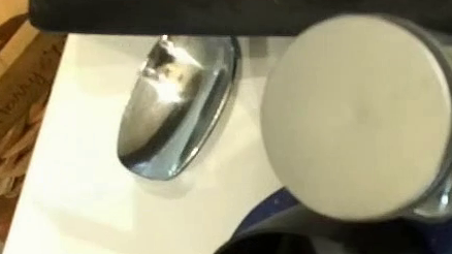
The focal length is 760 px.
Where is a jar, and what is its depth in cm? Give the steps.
Pixel: (360, 120)
Edges: (368, 220), (416, 26)
Apparent span = √((416 − 368)² + (220 − 26)²) = 200 px
Actual span ≈ 3.9 cm
Depth = focal length × actual span / apparent span = 760 × 3.9 / 200 = 14.8 cm
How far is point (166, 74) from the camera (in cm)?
27.7
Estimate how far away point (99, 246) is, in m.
0.315
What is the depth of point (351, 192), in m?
0.155
